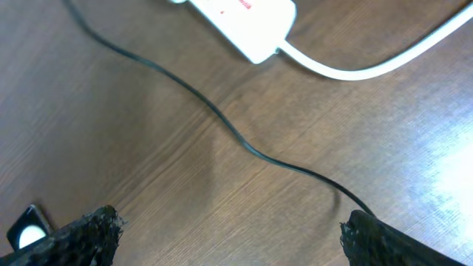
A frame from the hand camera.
The lateral and vertical move bringing the gripper in line with the charger located at <253, 21> is 1.8 cm to the right and 7.2 cm up.
Only counting the approach direction, the charger located at <253, 21> is forward of the fingertip plane by 19.1 cm.
